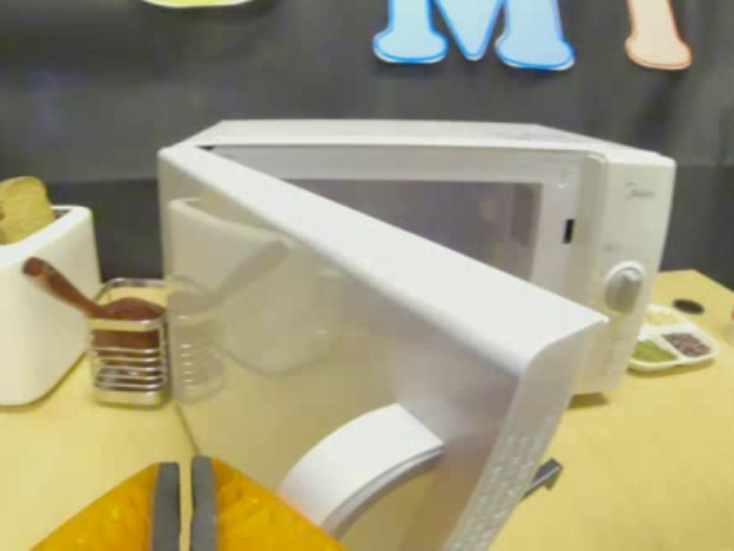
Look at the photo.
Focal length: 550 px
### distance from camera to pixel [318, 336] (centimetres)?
19.3

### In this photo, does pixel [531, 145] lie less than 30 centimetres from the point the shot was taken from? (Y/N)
N

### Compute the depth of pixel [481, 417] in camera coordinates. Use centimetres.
12.8

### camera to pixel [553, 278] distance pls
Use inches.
19.2

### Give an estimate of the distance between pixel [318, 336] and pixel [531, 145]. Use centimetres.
31.9

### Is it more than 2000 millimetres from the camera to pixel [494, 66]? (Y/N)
N

